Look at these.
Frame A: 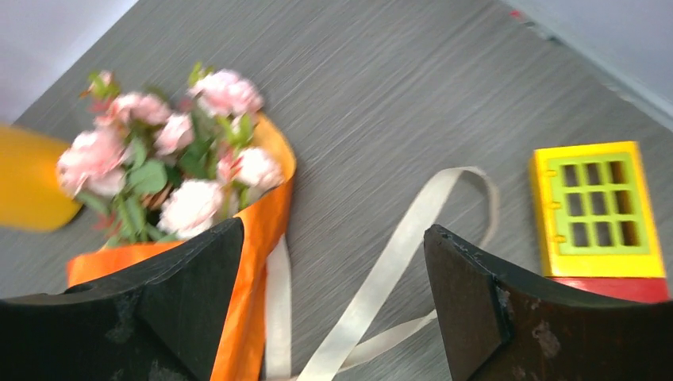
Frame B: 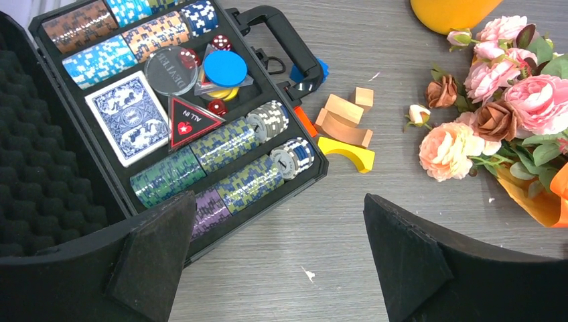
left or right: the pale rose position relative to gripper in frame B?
right
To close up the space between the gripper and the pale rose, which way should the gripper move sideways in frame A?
left
